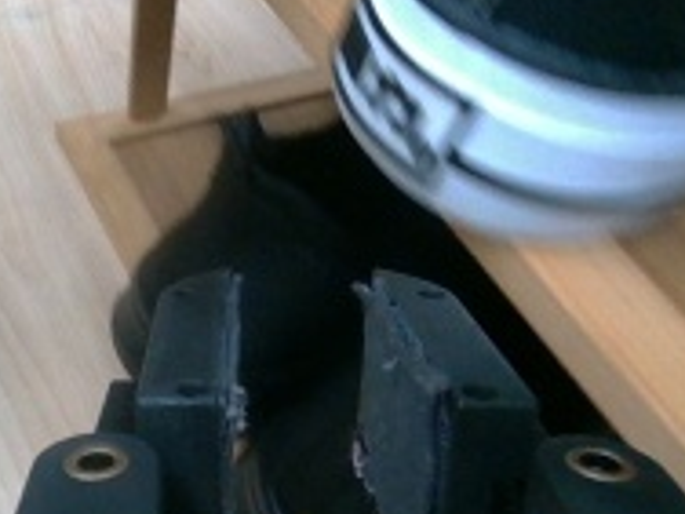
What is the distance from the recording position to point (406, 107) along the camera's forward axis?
14.1 cm

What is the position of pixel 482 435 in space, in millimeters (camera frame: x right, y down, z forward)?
(14, 18, 80)

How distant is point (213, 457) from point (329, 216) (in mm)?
161

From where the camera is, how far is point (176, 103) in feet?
1.367

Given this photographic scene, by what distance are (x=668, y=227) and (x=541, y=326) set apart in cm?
3.7

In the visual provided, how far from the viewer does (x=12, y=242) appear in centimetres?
34.4

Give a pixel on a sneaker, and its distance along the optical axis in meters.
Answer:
[581, 71], 0.131 meters

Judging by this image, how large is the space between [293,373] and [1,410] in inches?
4.81

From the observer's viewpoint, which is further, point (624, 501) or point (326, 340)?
point (326, 340)

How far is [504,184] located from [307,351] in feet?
0.438

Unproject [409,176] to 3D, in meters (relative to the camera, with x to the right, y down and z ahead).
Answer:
(0.011, -0.014, 0.146)

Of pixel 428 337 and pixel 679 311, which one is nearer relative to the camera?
pixel 428 337

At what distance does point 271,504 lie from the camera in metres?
0.243

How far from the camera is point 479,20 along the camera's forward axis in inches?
5.24

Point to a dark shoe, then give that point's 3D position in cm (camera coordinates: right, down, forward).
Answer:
(271, 289), at (-2.3, 1.0, 25.0)

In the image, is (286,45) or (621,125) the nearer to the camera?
(621,125)

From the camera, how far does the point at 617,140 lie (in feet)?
0.439

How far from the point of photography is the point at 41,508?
0.208 feet

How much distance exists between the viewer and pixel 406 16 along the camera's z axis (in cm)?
13.9
